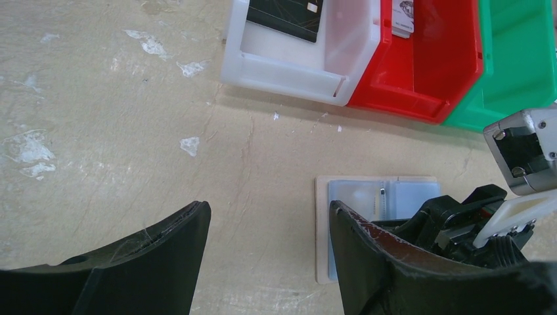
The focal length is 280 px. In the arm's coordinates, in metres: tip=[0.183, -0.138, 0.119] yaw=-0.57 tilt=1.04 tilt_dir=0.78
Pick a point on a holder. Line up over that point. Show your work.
Holder: at (354, 193)
Going straight down, the gripper lands at: (229, 208)
Error right in the picture ≈ 0.125 m
Error up in the picture ≈ 0.016 m
Picture right, in the arm's axes = (cos(yaw), sin(yaw)) = (cos(-0.57), sin(-0.57)) = (0.842, -0.540)
Picture up, in the arm's axes = (-sin(yaw), cos(yaw)) = (0.540, 0.842)
Move = error right * picture right + error up * picture up = 0.125 * (0.842, -0.540) + 0.016 * (0.540, 0.842) = (0.114, -0.054) m
New position = tip + move = (0.183, -0.138) + (0.114, -0.054) = (0.297, -0.192) m
Length of the move = sqrt(0.114^2 + (-0.054)^2) = 0.126 m
Lined up before moving (within 0.02 m)? 0.126 >= 0.02, so no
